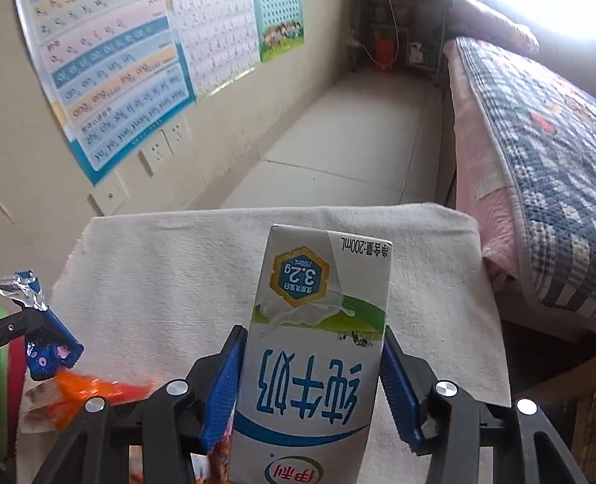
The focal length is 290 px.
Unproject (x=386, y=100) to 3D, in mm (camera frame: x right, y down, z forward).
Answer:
(506, -845, 1510)

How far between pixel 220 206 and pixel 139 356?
83.5 cm

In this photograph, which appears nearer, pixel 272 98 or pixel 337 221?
pixel 337 221

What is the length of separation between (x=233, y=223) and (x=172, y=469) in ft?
0.975

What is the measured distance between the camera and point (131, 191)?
647mm

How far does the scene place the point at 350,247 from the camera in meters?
0.113

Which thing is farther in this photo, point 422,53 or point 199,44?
point 422,53

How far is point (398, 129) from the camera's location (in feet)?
4.209

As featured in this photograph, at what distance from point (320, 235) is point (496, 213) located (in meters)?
0.280

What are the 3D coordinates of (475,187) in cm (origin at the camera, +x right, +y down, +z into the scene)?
(25.6, -8.4, 35.9)

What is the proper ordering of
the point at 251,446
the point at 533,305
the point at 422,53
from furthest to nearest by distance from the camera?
the point at 422,53 > the point at 533,305 > the point at 251,446

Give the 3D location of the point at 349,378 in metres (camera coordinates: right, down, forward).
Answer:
(0.018, 0.049, 0.095)

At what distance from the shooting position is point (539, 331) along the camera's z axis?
1.089ft

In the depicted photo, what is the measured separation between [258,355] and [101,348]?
0.249m

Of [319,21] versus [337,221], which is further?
[319,21]

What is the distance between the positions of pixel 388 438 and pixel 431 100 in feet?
6.095

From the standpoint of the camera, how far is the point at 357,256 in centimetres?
11.1

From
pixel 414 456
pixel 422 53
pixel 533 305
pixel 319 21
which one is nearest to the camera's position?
pixel 414 456

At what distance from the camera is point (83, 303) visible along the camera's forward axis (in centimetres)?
27.6

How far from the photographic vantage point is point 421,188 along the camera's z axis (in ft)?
3.288

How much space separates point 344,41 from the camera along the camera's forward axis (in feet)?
5.293

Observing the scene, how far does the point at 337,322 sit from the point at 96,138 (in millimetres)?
664

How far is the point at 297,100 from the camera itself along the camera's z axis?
1.325m
